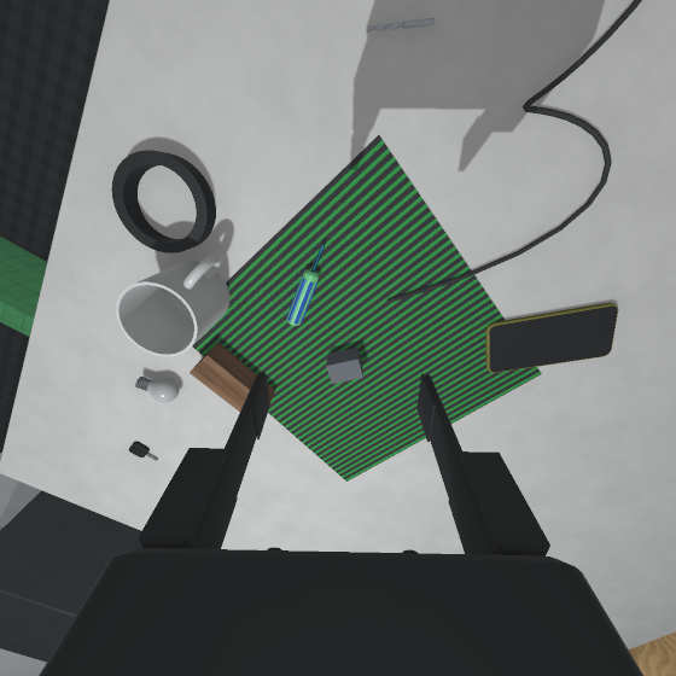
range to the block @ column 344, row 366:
39.4 centimeters
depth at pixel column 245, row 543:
62.0 centimeters
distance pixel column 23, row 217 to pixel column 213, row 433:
126.0 centimeters
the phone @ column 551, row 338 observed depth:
39.0 centimeters
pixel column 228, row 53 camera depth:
29.1 centimeters
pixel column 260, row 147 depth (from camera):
32.3 centimeters
